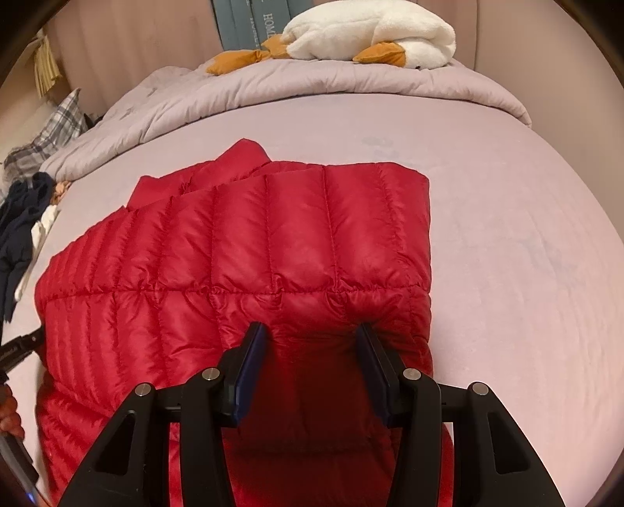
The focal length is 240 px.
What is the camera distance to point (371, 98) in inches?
15.24

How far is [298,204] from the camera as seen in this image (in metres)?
0.128

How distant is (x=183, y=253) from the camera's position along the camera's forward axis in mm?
125

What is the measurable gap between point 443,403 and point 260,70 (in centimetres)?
62.5

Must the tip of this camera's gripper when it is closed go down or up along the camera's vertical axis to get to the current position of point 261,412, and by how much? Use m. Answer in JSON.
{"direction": "down", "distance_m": 0.032}

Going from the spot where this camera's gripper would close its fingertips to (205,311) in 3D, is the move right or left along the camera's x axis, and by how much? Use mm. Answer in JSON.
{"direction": "left", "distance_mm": 58}

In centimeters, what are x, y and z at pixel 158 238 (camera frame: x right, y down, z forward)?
(-10.0, -1.9, 13.3)

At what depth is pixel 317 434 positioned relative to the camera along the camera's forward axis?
9.2 centimetres

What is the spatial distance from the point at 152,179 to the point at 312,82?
0.375m

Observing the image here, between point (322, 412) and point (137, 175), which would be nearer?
point (322, 412)

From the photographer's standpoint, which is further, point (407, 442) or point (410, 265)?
point (410, 265)

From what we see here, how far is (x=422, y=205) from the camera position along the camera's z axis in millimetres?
126

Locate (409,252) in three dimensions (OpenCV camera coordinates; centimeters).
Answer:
(4.8, -0.7, 11.2)

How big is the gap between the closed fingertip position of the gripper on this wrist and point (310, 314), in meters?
0.023

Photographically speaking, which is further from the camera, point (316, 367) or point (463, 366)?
point (463, 366)

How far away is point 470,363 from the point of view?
12.6 centimetres

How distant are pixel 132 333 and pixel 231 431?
0.085 metres

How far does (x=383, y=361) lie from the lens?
80 millimetres

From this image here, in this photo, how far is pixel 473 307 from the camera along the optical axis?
14.7 centimetres

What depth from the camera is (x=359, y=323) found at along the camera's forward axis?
0.354ft

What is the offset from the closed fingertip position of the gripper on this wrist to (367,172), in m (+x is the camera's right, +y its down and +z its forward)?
(0.032, -0.093, 0.004)

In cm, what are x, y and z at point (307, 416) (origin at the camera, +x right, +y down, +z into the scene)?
(-0.2, 6.9, 9.5)

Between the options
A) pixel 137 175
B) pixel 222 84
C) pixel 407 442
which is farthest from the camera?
pixel 222 84

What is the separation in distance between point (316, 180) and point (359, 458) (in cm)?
14.9

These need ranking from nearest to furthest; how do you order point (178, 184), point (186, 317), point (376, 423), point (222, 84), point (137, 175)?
point (376, 423)
point (186, 317)
point (178, 184)
point (137, 175)
point (222, 84)

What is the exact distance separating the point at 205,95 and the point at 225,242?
1.629 feet

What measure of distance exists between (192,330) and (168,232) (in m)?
0.066
